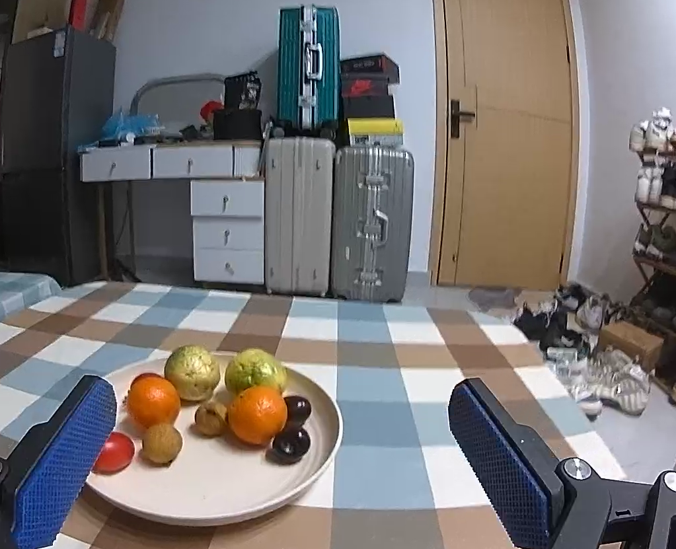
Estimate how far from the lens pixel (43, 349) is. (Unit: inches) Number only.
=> 14.4
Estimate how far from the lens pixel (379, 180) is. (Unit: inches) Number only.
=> 67.4
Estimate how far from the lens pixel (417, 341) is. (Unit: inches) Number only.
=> 18.8
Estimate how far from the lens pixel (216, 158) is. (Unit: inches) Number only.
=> 68.3
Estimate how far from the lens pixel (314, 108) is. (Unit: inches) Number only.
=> 67.4
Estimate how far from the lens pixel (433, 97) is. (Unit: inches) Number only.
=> 82.8
